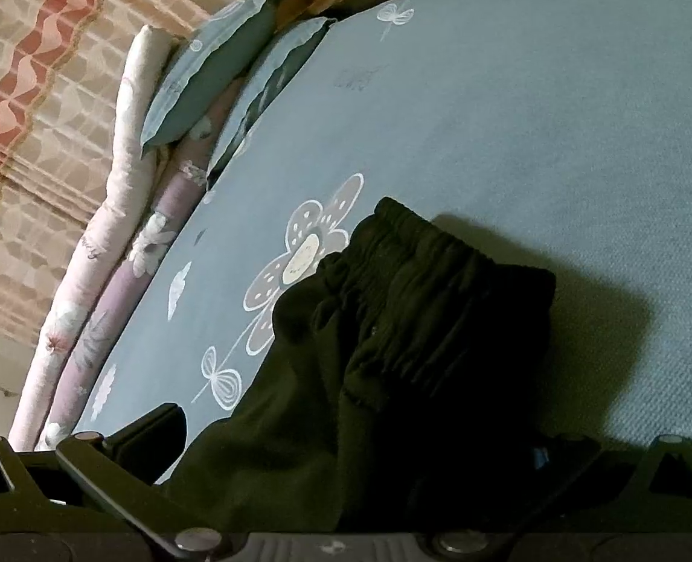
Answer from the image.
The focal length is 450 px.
Operator: Estimate the distance that separates pixel (404, 311) and pixel (198, 376). Measure in inches. Leave out the unit.
Robot: 13.1
Operator: the depth at pixel (198, 376)? Measure in inches. Leave out the unit.
Robot: 15.7
Operator: Which object has the greater depth, pixel (572, 8) or pixel (294, 195)?
Robot: pixel (294, 195)
Operator: Let me know the depth of pixel (35, 162). Measure in inches. Leave out the unit.
Robot: 79.3
Operator: For the log: distance between pixel (35, 162) and pixel (294, 195)? Measure in inches. Leave out the unit.
Robot: 94.1
Operator: Distance from camera to pixel (458, 245): does it exceed 7 inches?
Robot: No
Operator: Pixel (404, 311) or pixel (331, 28), which one's closer?
Robot: pixel (404, 311)
Operator: Could you tell me how far apart pixel (458, 245) and pixel (572, 8) really are? Measure in inches. Leave out the unit.
Robot: 8.1
